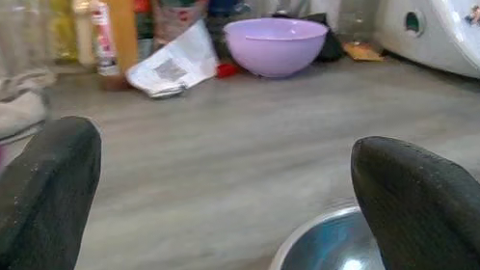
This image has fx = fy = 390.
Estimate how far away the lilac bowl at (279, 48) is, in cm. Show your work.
Actual size ≈ 11.9 cm
Endpoints: (229, 48), (321, 48)
Size in pixels = 321 - 229 = 92 px
Depth = focal length × actual size / size in pixels = 390 × 11.9 / 92 = 50.4 cm
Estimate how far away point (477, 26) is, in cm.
44.0
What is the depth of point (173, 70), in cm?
51.6
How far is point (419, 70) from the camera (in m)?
0.53
